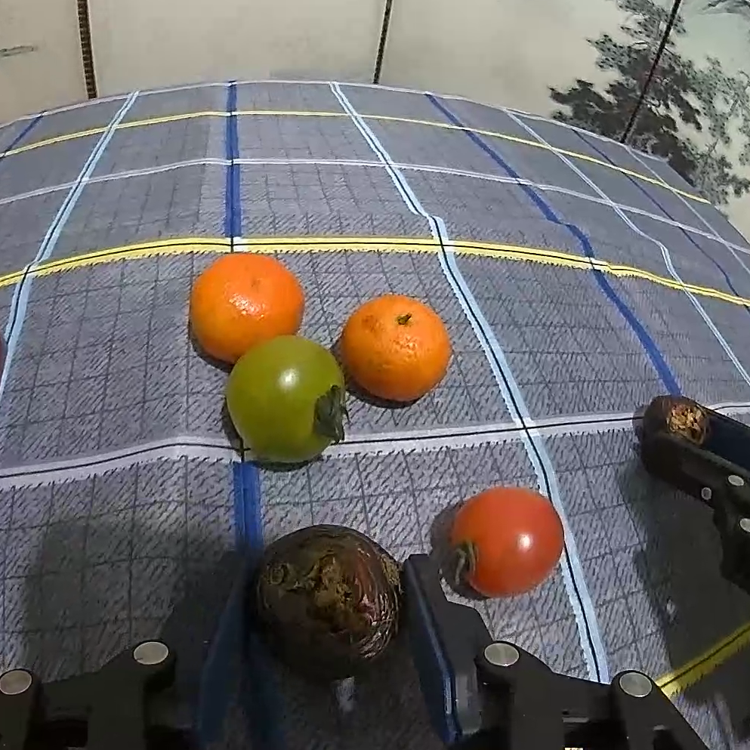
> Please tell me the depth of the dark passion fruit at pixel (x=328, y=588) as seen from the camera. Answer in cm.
10.1
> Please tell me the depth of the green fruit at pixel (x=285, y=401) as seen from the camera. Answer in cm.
12.3
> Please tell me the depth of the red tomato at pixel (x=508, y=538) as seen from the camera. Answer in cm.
11.1
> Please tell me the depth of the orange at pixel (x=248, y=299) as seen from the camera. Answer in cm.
14.4
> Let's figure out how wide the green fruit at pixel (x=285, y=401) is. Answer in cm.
3.3
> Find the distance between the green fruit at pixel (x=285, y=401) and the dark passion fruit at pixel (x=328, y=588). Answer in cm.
5.0
